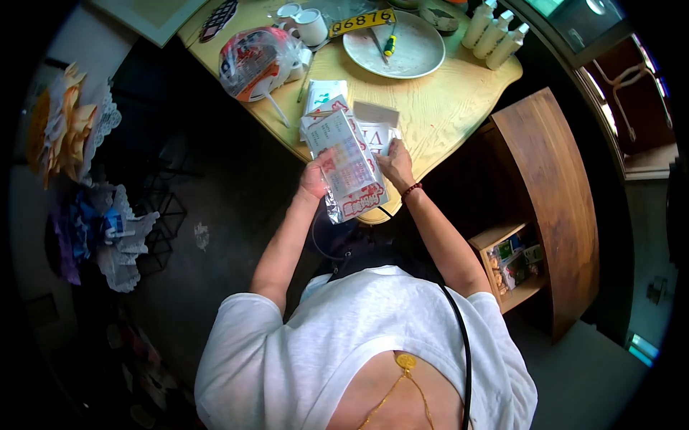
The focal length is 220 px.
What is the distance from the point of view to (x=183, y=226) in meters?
1.50

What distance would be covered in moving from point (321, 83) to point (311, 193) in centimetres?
30.3

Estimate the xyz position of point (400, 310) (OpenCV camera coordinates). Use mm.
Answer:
(68, 122, 251)

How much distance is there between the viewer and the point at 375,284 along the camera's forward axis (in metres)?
0.27

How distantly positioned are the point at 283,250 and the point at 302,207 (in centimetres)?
9.5

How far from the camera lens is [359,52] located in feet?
1.78

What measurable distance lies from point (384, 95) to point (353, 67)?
5.22 inches

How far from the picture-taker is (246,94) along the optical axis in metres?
0.55

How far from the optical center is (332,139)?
441mm

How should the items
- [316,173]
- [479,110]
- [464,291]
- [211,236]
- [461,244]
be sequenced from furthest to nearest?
[211,236] → [479,110] → [316,173] → [461,244] → [464,291]

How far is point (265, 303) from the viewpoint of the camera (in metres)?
0.28

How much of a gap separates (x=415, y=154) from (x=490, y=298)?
414 mm

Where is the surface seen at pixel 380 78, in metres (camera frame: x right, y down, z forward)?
(0.098, -0.387, 0.547)

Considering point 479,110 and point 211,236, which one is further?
point 211,236

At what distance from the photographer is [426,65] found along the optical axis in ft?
1.73

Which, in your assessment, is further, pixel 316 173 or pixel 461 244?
pixel 316 173

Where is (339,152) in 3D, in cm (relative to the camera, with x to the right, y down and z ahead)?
(-1.5, -12.2, 43.8)

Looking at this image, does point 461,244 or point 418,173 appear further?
point 418,173

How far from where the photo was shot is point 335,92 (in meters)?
0.51

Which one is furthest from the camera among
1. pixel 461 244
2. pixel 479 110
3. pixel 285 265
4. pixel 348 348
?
pixel 479 110

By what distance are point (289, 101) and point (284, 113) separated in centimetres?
4.1

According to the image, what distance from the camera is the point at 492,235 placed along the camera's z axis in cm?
56.1

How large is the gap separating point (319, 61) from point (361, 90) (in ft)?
0.57
